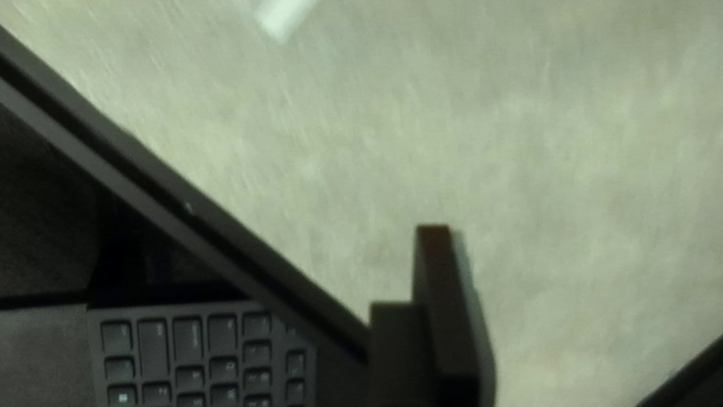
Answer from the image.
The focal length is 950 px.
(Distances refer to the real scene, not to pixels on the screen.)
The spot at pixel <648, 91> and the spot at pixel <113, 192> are 0.187 meters apart.
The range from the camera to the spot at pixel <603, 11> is 0.318 meters.
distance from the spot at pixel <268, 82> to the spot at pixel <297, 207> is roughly 0.046 meters
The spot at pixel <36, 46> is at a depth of 0.277 meters.
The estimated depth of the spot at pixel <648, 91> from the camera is 0.336 meters.
